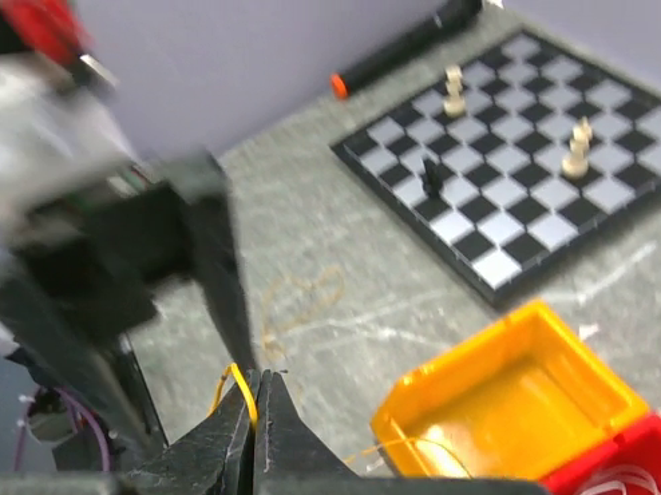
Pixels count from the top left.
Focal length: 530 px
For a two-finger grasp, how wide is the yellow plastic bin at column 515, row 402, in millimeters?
120
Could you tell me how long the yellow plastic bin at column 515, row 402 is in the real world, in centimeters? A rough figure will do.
18
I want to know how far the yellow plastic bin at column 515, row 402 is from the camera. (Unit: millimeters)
484
